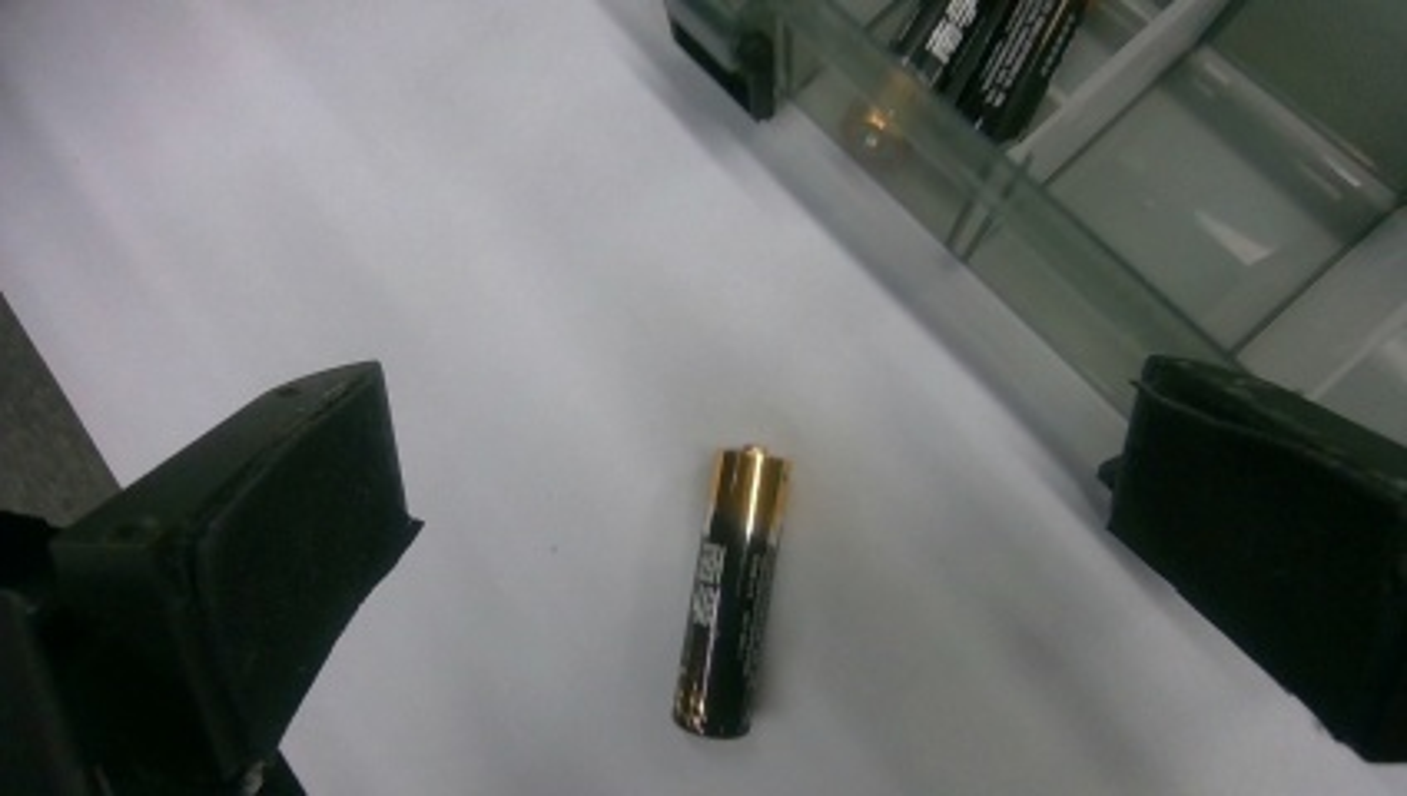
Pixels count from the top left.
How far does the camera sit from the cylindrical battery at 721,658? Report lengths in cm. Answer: 12.2
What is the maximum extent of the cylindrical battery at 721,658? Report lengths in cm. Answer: 5.0
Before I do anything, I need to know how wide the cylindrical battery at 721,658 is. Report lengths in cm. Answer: 1.3
